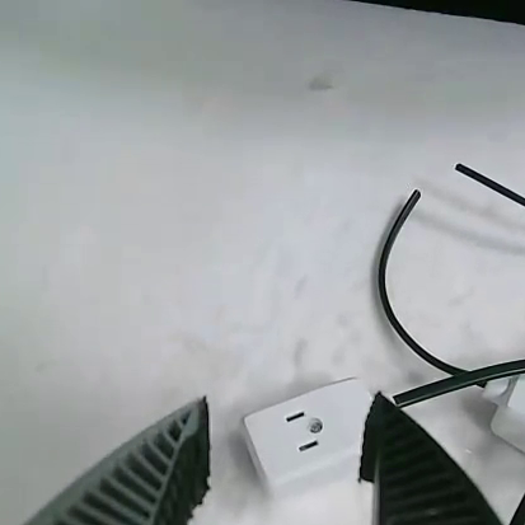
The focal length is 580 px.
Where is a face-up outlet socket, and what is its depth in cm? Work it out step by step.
Location: (305, 436)
Endpoints: (299, 396), (329, 476)
Apparent span = √((329 - 299)² + (476 - 396)²) = 85 px
True span ≈ 2.6 cm
Distance = focal length × true span / apparent span = 580 × 2.6 / 85 = 17.7 cm
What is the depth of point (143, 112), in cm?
28.9
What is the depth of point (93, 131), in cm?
28.2
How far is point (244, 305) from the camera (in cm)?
22.7
